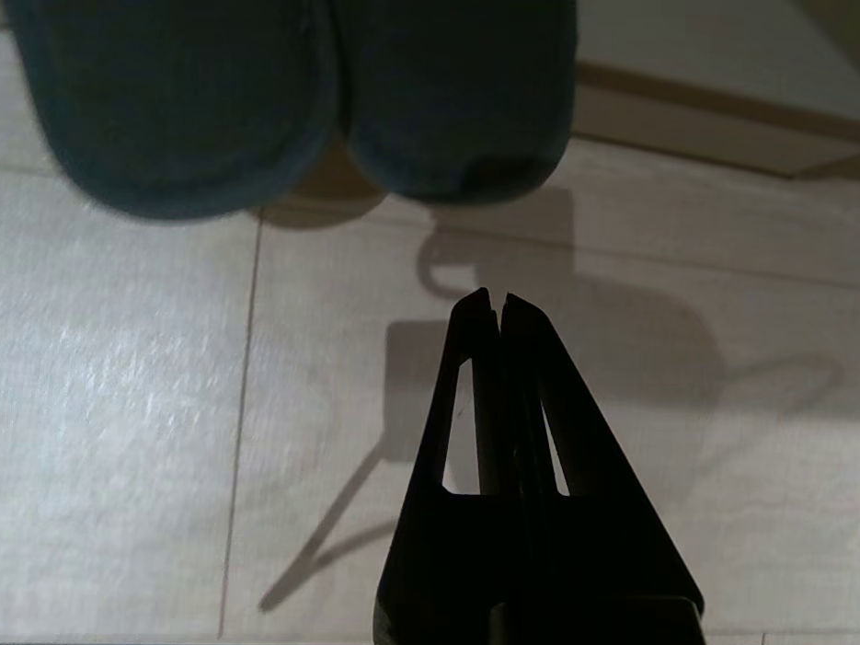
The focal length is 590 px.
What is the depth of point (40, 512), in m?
0.23
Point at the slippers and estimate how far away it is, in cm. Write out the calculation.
Position in the image: (228, 101)
Endpoints: (36, 109), (337, 109)
Size in pixels = 337 − 36 = 301 px
Actual size ≈ 7.3 cm
Distance from the camera = focal length × actual size ÷ size in pixels = 590 × 7.3 ÷ 301 = 14.3 cm
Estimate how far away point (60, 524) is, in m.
0.24
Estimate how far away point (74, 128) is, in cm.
14.4
